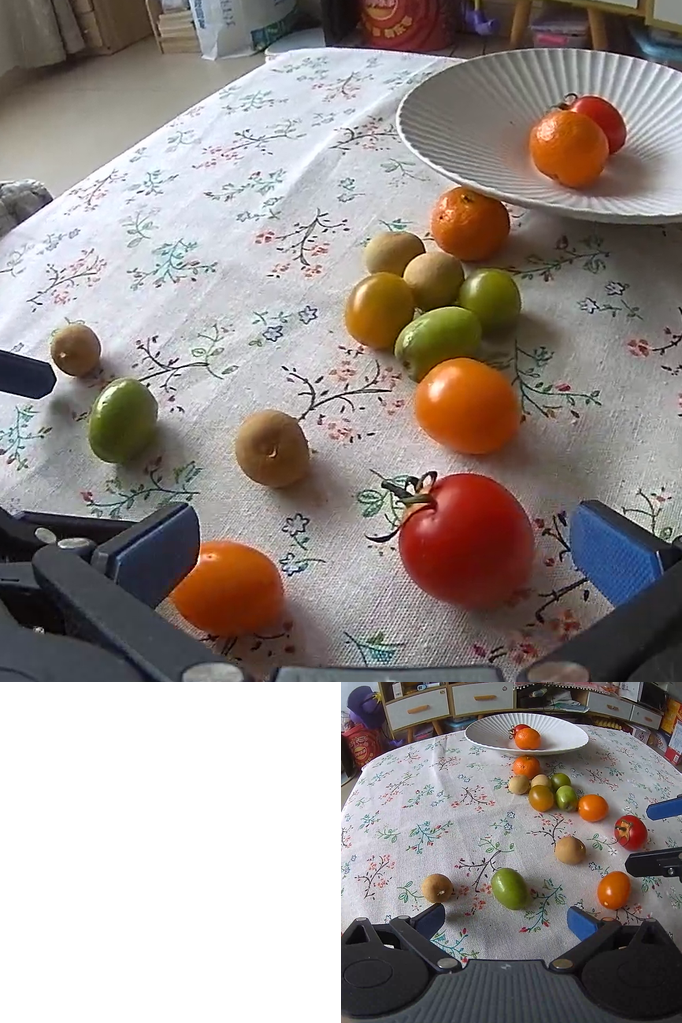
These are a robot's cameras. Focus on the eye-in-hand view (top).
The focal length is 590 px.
Would you say the red tomato at (463, 541) is wider than 0.02m? (Y/N)
Y
